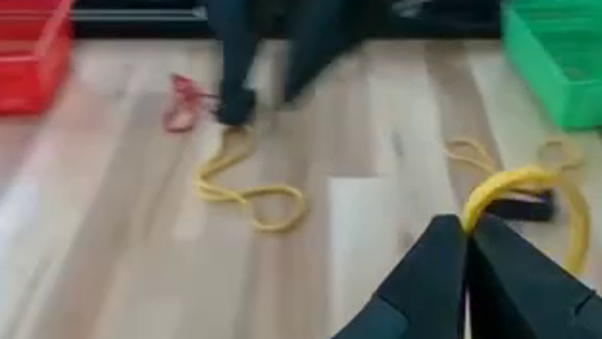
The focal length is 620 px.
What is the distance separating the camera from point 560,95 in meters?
0.466

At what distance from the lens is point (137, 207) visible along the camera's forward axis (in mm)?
455

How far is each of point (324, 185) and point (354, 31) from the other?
0.213m

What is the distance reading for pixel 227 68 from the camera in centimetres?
22.7

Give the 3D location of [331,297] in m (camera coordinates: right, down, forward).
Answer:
(0.020, 0.077, 0.384)

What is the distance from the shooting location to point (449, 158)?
472 mm

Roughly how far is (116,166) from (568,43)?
0.423 metres

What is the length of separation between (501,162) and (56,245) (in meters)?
0.314

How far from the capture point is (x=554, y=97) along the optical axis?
1.578 ft

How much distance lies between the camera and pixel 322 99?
54.1 cm

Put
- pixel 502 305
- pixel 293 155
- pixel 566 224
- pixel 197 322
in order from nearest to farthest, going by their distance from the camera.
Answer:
1. pixel 502 305
2. pixel 197 322
3. pixel 566 224
4. pixel 293 155

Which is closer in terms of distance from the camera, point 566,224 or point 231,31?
point 231,31

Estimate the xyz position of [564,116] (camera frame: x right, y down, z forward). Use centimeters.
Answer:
(21.2, -4.2, 47.4)

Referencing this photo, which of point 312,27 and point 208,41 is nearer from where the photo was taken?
point 312,27

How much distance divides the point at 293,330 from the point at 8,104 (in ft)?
1.022

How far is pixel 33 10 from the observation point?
1.950 ft

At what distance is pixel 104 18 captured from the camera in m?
0.626
